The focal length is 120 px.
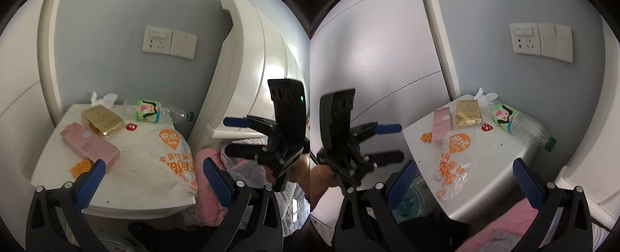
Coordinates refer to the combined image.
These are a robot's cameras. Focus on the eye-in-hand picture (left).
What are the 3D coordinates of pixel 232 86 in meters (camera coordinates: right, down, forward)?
(0.210, -0.104, 0.253)

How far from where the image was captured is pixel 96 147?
205 millimetres

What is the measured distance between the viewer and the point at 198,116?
1.511 feet

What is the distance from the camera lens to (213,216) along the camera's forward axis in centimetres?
20.8

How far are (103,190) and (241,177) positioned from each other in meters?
0.31

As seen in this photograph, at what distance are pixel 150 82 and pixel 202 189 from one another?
36.9 centimetres

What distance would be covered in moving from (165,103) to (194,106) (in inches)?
4.67

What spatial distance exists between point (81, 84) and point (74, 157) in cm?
26.3

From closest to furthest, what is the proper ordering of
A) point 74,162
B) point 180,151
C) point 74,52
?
point 180,151
point 74,162
point 74,52

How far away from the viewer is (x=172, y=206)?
167 millimetres

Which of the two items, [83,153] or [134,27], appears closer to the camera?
[83,153]

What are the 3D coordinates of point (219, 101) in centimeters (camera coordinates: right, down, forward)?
(20.2, -7.3, 32.0)

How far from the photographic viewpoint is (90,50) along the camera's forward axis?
0.940 feet

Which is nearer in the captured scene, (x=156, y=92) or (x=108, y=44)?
(x=108, y=44)

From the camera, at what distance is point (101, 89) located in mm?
375

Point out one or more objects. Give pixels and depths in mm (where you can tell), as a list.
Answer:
- small red wrapper (132,127): 315 mm
- pink box (89,145): 204 mm
- white nightstand (124,190): 179 mm
- bluish liner (114,246)
- orange scrap (81,167): 186 mm
- gold box (103,120): 281 mm

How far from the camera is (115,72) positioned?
0.35 meters

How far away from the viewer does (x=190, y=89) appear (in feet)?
1.36
